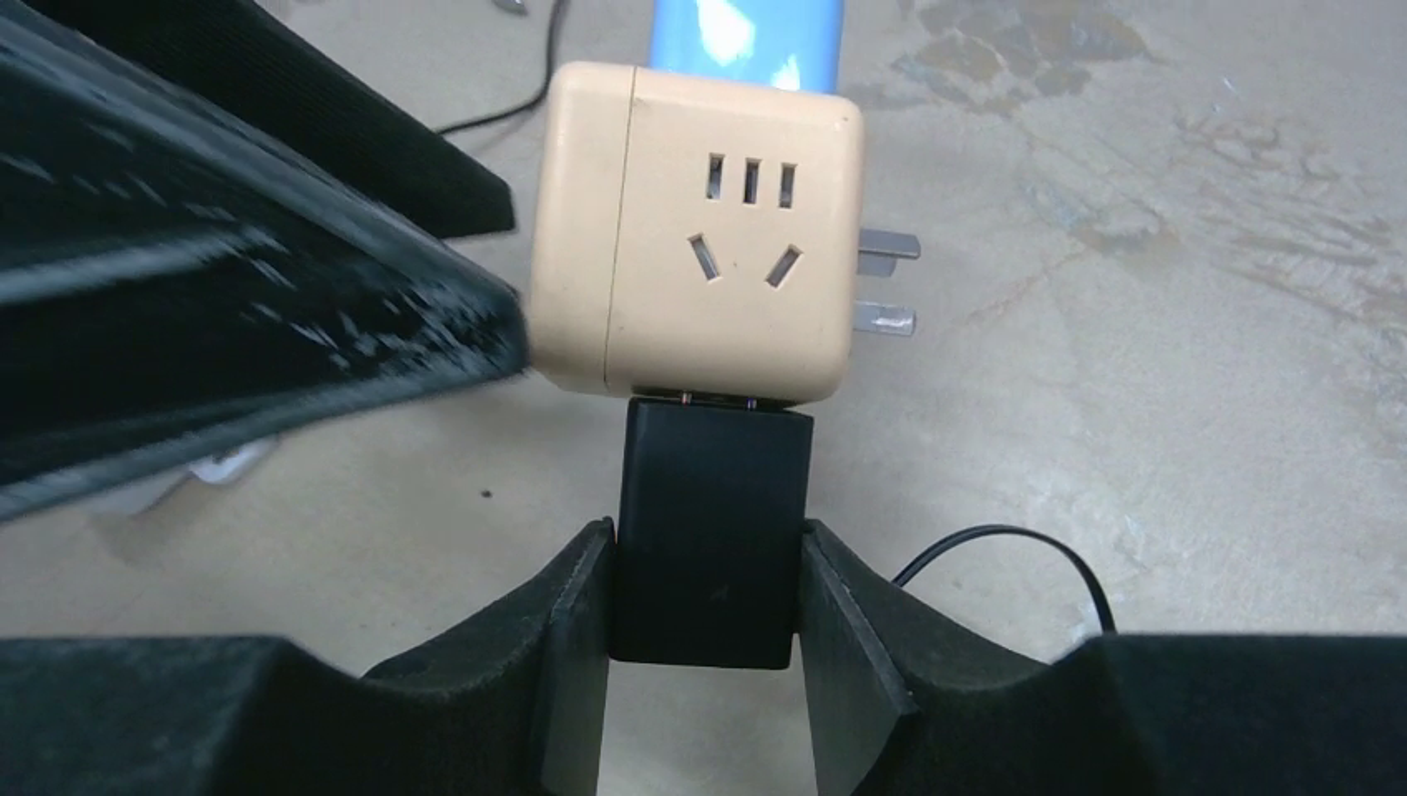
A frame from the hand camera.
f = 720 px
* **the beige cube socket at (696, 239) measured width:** 2.1in.
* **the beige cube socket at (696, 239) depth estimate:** 4.8in.
